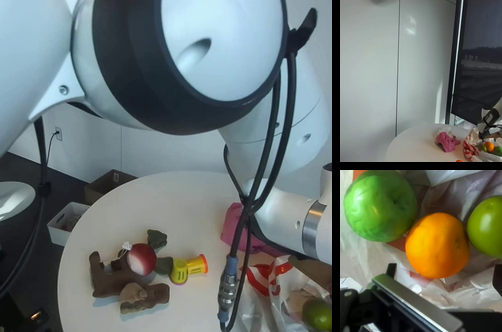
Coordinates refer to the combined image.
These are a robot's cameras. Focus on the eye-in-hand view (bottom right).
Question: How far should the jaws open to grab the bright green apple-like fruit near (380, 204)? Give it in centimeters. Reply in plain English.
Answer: In reality, the bright green apple-like fruit near (380, 204) is 6.6cm wide.

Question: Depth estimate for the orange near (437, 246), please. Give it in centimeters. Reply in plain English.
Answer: Seen from the camera, the orange near (437, 246) lies at a depth of 16.4cm.

